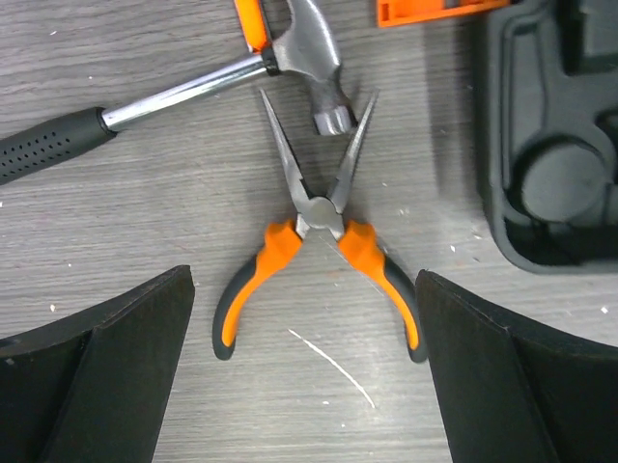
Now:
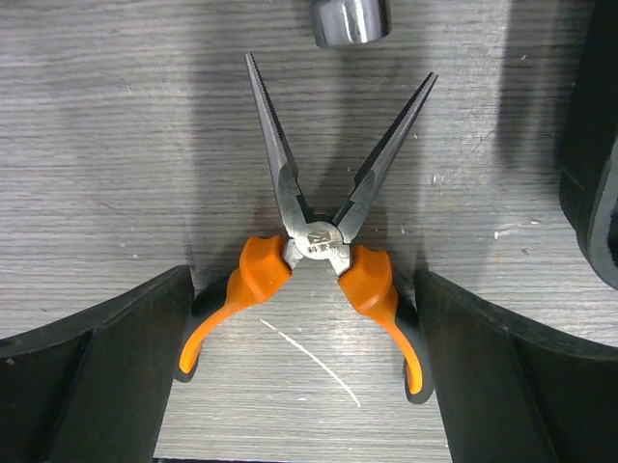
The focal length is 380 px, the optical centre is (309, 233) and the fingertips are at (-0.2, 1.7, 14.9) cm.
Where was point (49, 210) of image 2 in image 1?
[141, 253]
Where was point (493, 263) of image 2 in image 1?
[455, 270]
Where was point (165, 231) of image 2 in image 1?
[219, 262]
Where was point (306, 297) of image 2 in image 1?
[321, 308]
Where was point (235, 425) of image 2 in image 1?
[271, 434]
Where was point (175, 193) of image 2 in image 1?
[227, 234]
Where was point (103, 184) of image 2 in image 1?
[179, 232]
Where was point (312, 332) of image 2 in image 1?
[328, 338]
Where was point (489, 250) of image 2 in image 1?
[449, 260]
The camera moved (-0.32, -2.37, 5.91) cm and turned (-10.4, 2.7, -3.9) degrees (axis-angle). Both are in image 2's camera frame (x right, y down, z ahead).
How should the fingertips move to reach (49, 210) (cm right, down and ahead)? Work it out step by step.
Match in image 1: (141, 253)
Lens distortion: small
Corrected for the turn = (141, 253) rotated by (10.4, -2.7, 3.9) degrees = (119, 171)
Parallax in x = 119 − 49 = 70 px
Pixels from centre = 119 − 309 = -190 px
Depth = (focal length × move right − pixels from centre × move ahead) / parallax = (380 × (-0.32) − (-190) × 5.91) / 70 = (-121.6 − (-1122.9)) / 70 = 1001.3 / 70 = 14.3 cm
Right of the camera = (x − centre x) × depth / focal length = (49 − 309) × 14.3 / 380 = -9.8 cm
Down from the camera = (y − centre y) × depth / focal length = (210 − 233) × 14.3 / 380 = -0.9 cm
From the fingertips = (right, down, depth) − fingertips = (-9.8, -0.9, 14.3) − (-0.2, 1.7, 14.9) = (-9.6, -2.6, -0.6) cm
Is that point where the fingertips would close? no
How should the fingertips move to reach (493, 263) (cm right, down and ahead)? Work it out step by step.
Match in image 1: (455, 270)
Lens distortion: small
Corrected for the turn = (455, 270) rotated by (10.4, -2.7, 3.9) degrees = (434, 210)
Parallax in x = 434 − 493 = -59 px
Pixels from centre = 434 − 309 = 125 px
Depth = (focal length × move right − pixels from centre × move ahead) / parallax = (380 × (-0.32) − 125 × 5.91) / (-59) = (-121.6 − 738.75) / (-59) = -860.35 / (-59) = 14.6 cm
Right of the camera = (x − centre x) × depth / focal length = (493 − 309) × 14.6 / 380 = 7.1 cm
Down from the camera = (y − centre y) × depth / focal length = (263 − 233) × 14.6 / 380 = 1.2 cm
From the fingertips = (right, down, depth) − fingertips = (7.1, 1.2, 14.6) − (-0.2, 1.7, 14.9) = (7.3, -0.5, -0.3) cm
Is that point where the fingertips would close? no
